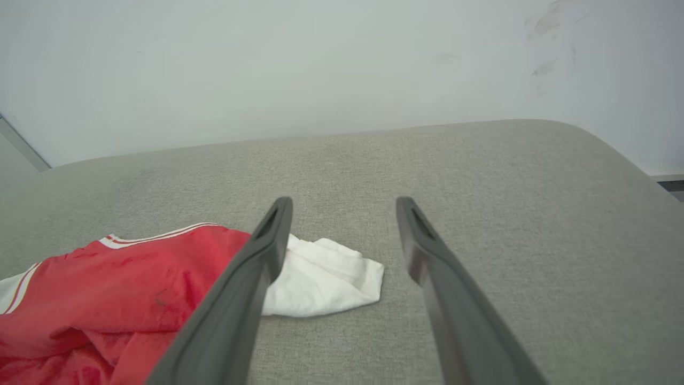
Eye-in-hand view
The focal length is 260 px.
Which of point (228,292) and point (289,272) is at the front, depth-wise? Reply in plain English.
Closer: point (228,292)
Relative to point (149,330), how far back does point (137,92) sit? Reply in plain English.
Estimated 17.4 in.
whats closer to the camera point (231,314) or point (289,66)
Reply in plain English.
Point (231,314) is closer.
Is point (258,210) out past 5 in from the camera? Answer yes or no.
yes
Find the distance between point (289,66) and point (149,330). Reply in plain English.
20.4 in or so.
